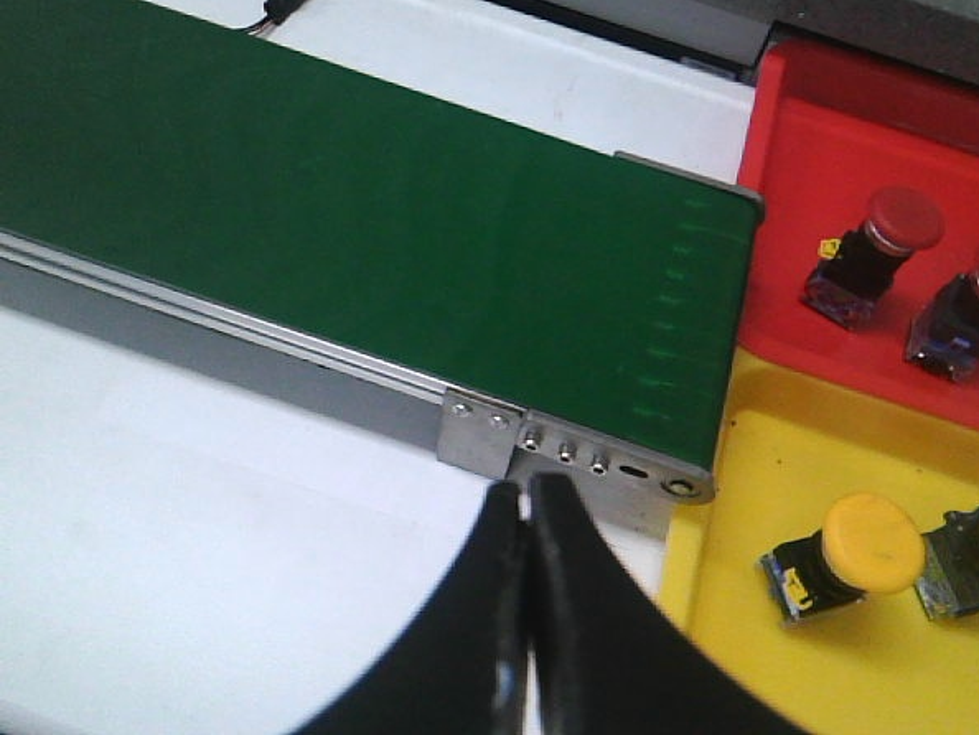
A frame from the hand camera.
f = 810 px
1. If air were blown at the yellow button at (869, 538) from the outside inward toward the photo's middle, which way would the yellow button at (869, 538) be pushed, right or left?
Left
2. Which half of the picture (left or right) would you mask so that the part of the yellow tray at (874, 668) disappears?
Right
